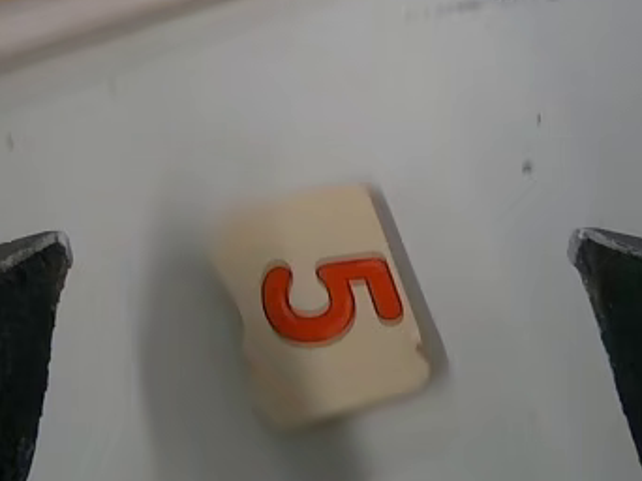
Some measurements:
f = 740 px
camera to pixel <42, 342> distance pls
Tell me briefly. The estimated depth of pixel <42, 342> from the camera is 3.5 inches.
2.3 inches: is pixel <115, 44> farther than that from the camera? Yes
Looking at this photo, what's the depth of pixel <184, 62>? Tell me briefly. Pixel <184, 62> has a depth from the camera of 5.3 inches.
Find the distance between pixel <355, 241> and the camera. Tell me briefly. Relative to the camera, pixel <355, 241> sits at a depth of 4.8 inches.
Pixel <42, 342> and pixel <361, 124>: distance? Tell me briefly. The real-world distance between pixel <42, 342> and pixel <361, 124> is approximately 2.7 inches.
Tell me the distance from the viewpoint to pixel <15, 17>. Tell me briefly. The range from the camera to pixel <15, 17> is 5.2 inches.
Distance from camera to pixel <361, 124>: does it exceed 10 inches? No
